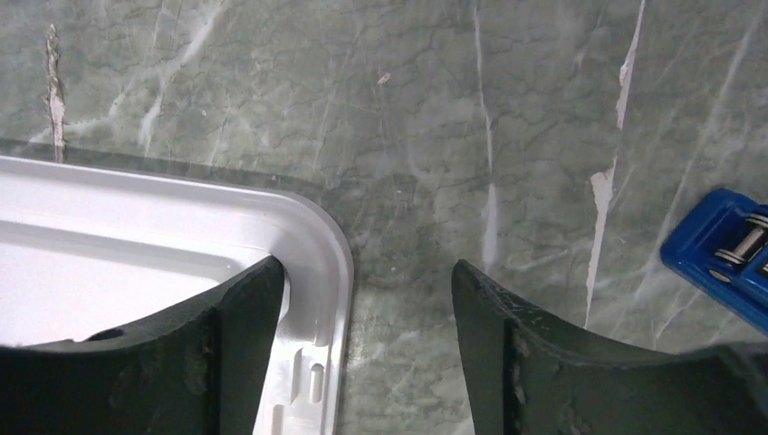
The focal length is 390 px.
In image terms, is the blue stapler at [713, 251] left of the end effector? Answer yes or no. No
